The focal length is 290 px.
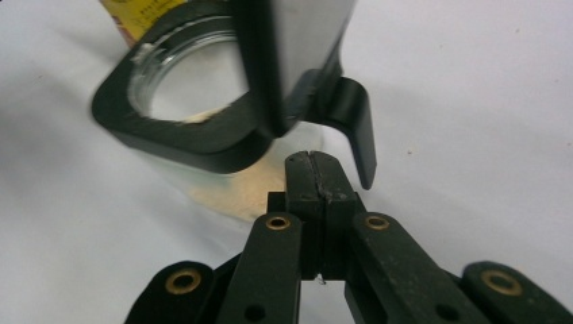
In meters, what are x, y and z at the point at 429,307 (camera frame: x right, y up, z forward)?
(0.022, -0.023, 0.045)

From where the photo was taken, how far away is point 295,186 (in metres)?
0.081

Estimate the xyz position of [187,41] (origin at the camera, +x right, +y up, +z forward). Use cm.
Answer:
(-4.4, 5.4, 13.0)

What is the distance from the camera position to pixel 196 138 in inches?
3.48

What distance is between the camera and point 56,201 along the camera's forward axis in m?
0.199

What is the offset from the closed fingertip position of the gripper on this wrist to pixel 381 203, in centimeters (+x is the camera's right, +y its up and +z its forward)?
(4.0, -1.5, 3.7)

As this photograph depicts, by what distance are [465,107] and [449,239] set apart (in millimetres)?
79

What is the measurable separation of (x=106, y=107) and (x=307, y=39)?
80 mm

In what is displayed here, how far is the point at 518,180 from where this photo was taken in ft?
0.461

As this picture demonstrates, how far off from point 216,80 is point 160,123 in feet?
0.453

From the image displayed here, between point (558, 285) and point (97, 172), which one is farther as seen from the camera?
point (97, 172)

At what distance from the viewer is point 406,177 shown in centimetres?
15.3

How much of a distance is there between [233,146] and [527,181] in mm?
142

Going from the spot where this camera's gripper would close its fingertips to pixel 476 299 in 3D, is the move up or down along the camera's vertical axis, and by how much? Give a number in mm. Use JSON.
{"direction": "down", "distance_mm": 18}

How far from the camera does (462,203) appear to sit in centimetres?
14.1

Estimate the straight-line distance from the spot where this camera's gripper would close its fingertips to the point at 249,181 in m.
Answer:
0.067

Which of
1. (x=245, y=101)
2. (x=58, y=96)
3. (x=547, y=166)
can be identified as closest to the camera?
(x=245, y=101)

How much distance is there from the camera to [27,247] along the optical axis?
18.5cm

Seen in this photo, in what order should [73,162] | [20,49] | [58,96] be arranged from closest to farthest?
[73,162]
[58,96]
[20,49]

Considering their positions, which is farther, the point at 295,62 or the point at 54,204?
the point at 54,204

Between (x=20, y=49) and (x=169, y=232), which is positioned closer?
(x=169, y=232)

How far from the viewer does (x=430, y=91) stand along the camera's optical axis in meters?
0.177

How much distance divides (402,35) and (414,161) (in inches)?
3.98

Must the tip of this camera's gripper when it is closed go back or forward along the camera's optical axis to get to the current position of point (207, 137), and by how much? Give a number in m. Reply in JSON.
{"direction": "back", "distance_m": 0.025}

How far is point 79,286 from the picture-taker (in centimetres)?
16.4

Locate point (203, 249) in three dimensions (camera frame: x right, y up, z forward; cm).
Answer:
(-4.5, -4.7, 15.9)

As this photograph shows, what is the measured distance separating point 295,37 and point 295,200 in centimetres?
3.9
